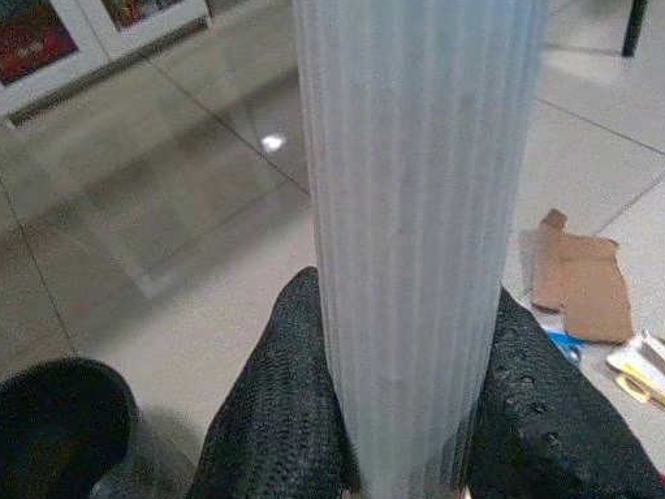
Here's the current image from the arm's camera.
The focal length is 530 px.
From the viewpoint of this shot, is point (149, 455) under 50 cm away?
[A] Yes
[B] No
B
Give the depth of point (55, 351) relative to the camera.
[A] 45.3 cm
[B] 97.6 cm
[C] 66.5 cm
B
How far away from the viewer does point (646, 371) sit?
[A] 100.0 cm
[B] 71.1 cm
B
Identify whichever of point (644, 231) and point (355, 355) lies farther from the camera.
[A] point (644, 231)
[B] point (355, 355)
A
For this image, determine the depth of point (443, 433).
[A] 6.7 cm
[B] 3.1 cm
A
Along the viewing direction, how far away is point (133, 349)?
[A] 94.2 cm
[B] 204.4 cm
A
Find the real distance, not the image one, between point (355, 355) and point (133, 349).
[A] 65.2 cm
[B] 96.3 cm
B
